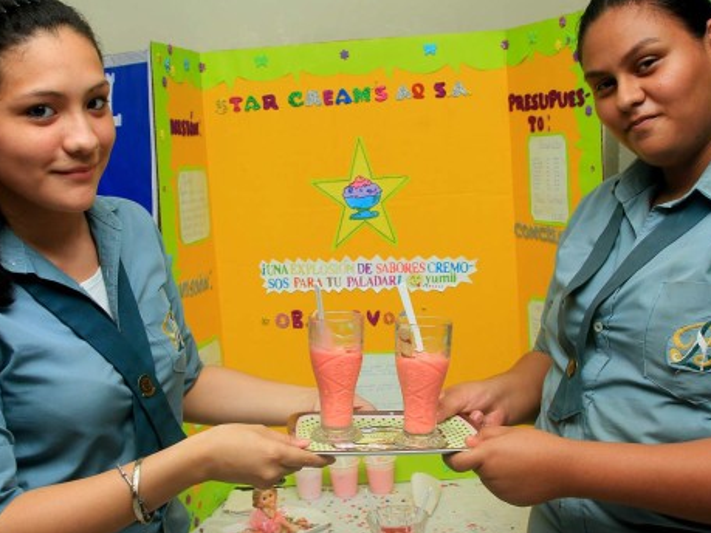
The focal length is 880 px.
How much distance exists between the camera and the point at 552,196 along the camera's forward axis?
7.84 feet

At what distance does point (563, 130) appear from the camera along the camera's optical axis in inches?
91.8

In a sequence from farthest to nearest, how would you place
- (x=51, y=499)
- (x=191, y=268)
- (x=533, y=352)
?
(x=191, y=268) > (x=533, y=352) > (x=51, y=499)

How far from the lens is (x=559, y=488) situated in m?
1.40

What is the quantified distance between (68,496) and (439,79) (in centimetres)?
164

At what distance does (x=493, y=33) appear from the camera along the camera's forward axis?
2491 millimetres

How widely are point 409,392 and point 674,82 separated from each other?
69 cm

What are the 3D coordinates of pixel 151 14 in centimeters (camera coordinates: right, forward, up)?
(-63, 273, 78)

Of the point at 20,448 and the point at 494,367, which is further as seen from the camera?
the point at 494,367

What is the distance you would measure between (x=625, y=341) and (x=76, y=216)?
0.97 metres

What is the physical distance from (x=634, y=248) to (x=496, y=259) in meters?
1.09

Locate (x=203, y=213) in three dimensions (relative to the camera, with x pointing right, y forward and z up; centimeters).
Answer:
(-45, 259, 16)

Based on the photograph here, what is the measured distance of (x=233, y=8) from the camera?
106 inches

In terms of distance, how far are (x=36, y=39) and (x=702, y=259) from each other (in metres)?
1.10

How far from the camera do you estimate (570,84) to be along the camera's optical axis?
2263 millimetres

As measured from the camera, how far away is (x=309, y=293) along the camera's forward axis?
2.64 meters

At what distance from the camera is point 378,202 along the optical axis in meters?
2.60

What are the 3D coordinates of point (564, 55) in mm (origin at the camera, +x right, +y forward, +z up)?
(534, 2254, 540)

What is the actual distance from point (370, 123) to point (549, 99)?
0.52m

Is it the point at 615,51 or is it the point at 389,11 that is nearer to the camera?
the point at 615,51

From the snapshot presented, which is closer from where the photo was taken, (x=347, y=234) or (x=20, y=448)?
(x=20, y=448)

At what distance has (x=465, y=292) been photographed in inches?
102

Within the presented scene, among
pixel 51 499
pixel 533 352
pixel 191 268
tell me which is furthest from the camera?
pixel 191 268
